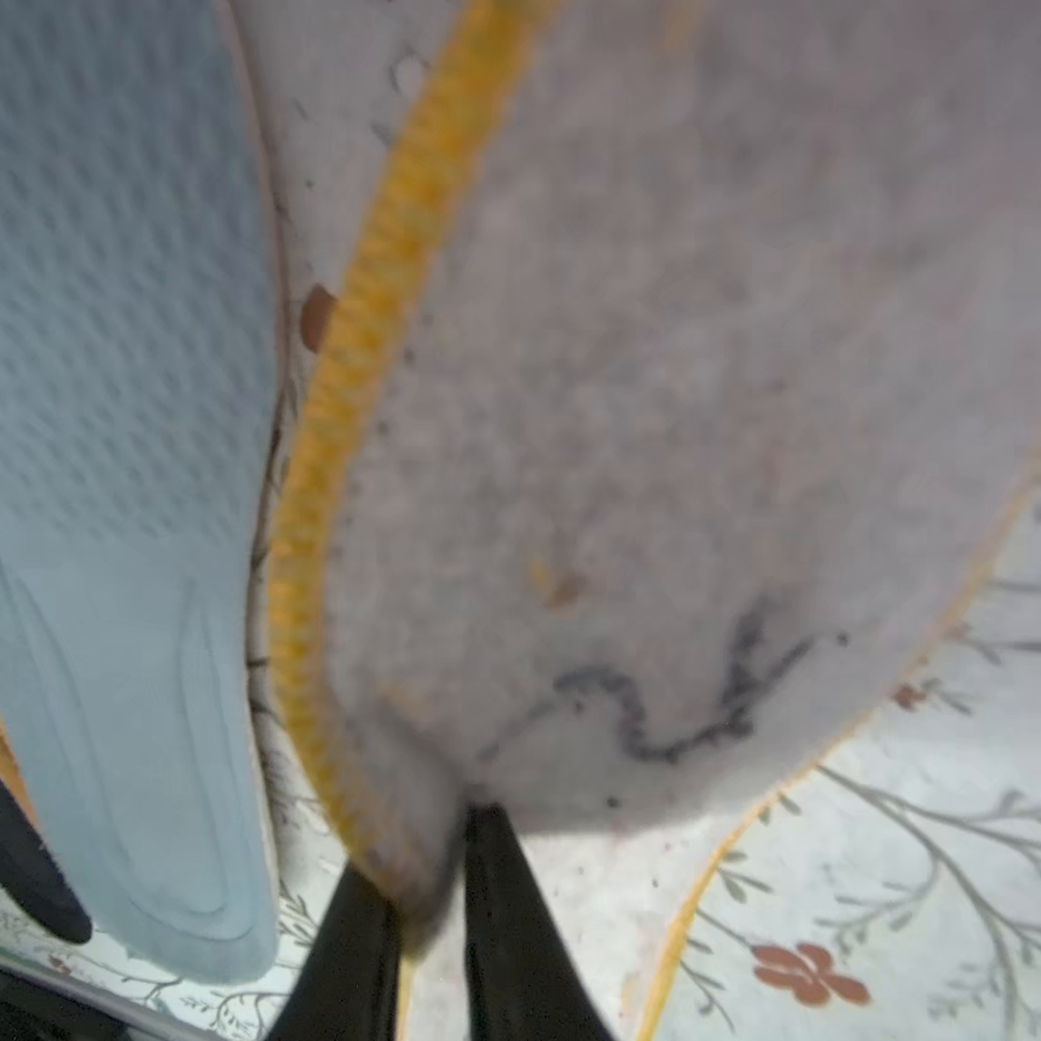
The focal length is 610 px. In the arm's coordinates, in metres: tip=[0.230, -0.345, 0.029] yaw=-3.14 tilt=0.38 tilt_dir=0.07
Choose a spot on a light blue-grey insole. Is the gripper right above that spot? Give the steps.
Light blue-grey insole: at (73, 423)
Spot straight below the gripper: (450, 835)
Offset right in the picture: about -0.075 m
Offset up in the picture: about 0.049 m
Picture right, in the arm's axes = (cos(yaw), sin(yaw)) = (cos(-3.14), sin(-3.14)) = (-1.000, -0.002)
Picture up, in the arm's axes = (-sin(yaw), cos(yaw)) = (0.002, -1.000)
Move = offset right * picture right + offset up * picture up = -0.075 * (-1.000, -0.002) + 0.049 * (0.002, -1.000) = (0.075, -0.049) m
New position = tip + move = (0.230, -0.345) + (0.075, -0.049) = (0.305, -0.394) m
Distance to move = sqrt(0.075^2 + (-0.049)^2) = 0.090 m
Lined up (within 0.02 m)? 0.090 >= 0.02, so no
